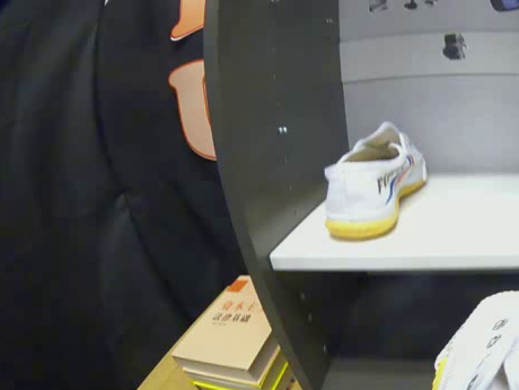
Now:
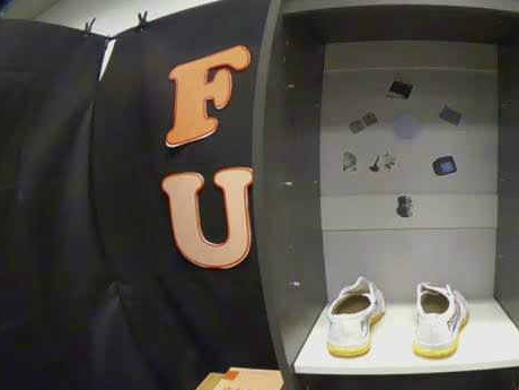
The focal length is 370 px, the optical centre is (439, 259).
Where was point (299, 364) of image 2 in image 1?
[279, 256]
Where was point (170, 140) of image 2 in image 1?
[175, 34]
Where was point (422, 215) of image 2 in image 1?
[479, 57]
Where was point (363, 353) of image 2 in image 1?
[383, 232]
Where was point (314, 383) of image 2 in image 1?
[313, 290]
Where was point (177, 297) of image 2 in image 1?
[193, 202]
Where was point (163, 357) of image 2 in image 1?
[179, 273]
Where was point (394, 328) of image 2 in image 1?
[438, 200]
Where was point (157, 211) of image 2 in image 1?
[167, 111]
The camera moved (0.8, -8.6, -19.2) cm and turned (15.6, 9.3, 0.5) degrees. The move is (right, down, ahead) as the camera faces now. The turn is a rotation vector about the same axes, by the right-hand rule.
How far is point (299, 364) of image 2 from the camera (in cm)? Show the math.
Match in image 1: (279, 256)
Lens distortion: too large to triangulate
Depth ≈ 45.7 cm
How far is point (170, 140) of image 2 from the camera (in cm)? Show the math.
Match in image 1: (175, 34)
Lens distortion: too large to triangulate
Depth ≈ 74.0 cm
